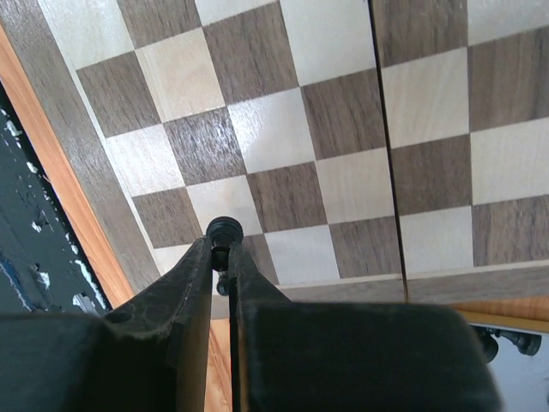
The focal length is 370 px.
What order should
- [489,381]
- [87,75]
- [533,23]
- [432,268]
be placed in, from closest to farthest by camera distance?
1. [489,381]
2. [533,23]
3. [87,75]
4. [432,268]

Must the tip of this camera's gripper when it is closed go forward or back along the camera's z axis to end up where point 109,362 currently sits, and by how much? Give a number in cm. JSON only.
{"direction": "back", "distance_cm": 10.6}

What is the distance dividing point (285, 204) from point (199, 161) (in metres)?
0.04

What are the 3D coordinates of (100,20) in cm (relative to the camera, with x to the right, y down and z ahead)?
(-6.8, -7.3, 13.7)

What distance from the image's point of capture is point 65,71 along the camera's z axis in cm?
14.8

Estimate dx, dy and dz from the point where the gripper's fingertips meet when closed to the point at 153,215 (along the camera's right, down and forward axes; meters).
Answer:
(-0.038, -0.012, 0.029)

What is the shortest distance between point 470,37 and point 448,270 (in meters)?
0.10

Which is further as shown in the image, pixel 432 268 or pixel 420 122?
pixel 432 268

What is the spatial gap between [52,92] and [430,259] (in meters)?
0.18

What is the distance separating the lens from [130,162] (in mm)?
164

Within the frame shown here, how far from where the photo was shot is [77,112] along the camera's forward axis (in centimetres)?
15.6

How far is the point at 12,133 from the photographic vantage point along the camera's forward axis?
7.58 inches

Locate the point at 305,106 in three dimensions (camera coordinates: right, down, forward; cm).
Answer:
(1.2, -3.9, 14.4)

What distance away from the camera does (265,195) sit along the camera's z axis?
164 mm

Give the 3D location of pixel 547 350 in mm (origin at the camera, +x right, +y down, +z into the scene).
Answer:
(146, 78, 215)

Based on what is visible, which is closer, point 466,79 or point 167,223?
point 466,79

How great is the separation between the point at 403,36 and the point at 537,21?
0.04 metres

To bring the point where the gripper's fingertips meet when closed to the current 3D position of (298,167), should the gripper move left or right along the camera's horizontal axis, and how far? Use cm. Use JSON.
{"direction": "right", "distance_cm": 3.2}

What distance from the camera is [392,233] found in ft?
0.54

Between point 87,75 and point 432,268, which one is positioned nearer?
point 87,75

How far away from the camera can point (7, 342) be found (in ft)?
0.10

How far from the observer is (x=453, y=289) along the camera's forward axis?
17.6 centimetres

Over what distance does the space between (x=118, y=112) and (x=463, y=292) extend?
174 mm

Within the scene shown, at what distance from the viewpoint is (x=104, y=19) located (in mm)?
136

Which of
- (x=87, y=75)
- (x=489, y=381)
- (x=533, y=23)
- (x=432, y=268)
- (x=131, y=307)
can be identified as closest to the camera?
(x=489, y=381)

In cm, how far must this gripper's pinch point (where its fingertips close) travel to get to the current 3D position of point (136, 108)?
7.0

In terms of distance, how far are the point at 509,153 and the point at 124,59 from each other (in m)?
0.15
